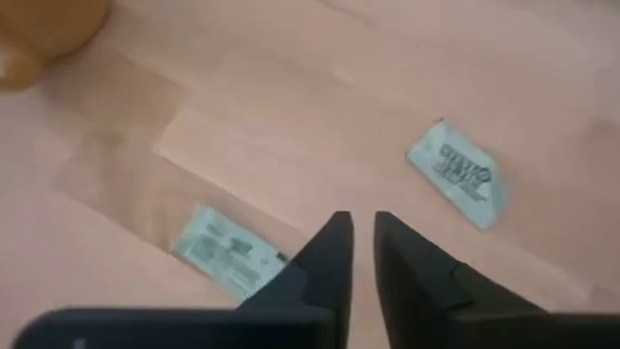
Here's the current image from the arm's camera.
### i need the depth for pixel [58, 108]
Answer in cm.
26.4

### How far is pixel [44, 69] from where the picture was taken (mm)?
270

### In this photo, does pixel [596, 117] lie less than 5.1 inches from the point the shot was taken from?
No

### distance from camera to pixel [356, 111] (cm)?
24.2

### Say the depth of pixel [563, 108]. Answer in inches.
9.0

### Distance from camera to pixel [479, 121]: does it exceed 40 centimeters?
No

